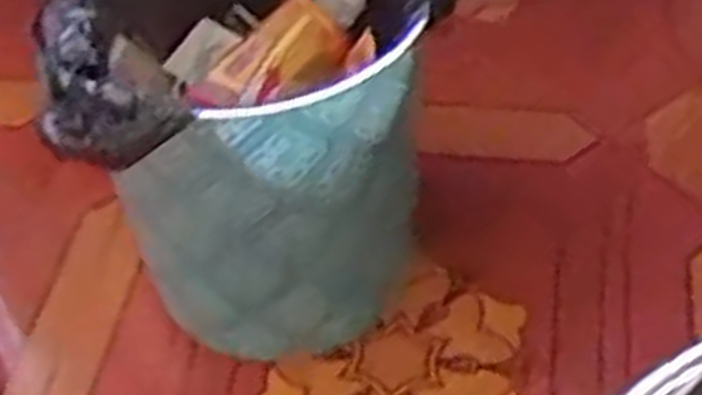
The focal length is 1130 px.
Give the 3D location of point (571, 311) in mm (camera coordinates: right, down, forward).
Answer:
(166, 87, 854)

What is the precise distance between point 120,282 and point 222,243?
0.210 m

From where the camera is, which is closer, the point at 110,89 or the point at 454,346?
the point at 110,89

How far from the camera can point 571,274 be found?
875mm

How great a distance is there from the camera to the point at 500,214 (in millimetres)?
919

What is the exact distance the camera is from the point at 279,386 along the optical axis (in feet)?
2.646

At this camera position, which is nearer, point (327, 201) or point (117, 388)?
point (327, 201)

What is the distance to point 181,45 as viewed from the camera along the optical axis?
818mm

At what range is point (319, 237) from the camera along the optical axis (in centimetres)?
75.5

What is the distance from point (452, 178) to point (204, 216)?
0.293 metres

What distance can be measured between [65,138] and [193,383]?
9.97 inches

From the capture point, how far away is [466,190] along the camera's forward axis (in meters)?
0.938

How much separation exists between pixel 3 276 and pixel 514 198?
1.421ft

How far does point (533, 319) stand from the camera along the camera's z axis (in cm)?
85.2

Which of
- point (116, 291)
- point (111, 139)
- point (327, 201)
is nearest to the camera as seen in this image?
point (111, 139)

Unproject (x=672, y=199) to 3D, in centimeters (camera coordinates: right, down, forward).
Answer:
(26.6, 0.2, 92.9)

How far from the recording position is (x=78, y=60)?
65.3 cm

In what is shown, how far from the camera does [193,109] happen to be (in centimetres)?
62.1

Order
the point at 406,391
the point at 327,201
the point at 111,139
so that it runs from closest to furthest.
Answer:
the point at 111,139
the point at 327,201
the point at 406,391

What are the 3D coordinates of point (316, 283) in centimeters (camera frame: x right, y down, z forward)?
(-2.4, 6.0, 78.9)

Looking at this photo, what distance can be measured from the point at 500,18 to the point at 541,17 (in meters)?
0.065

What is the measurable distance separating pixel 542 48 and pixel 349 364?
493 mm

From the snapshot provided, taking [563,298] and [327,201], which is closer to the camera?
[327,201]
